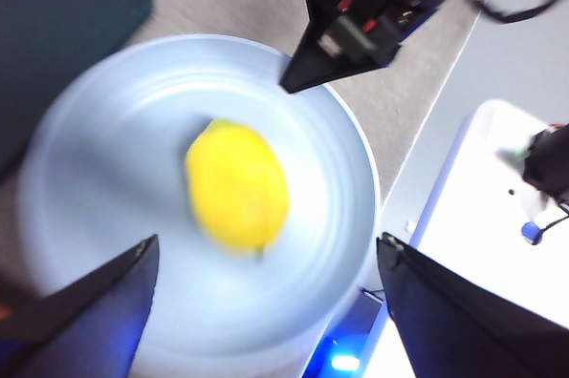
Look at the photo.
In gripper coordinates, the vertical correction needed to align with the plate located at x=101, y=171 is 0.04 metres down.
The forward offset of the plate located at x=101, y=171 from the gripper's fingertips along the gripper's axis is 0.15 metres.
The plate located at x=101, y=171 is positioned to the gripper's left.
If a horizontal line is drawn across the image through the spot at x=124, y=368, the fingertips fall above it.
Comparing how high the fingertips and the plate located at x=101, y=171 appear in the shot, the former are lower.
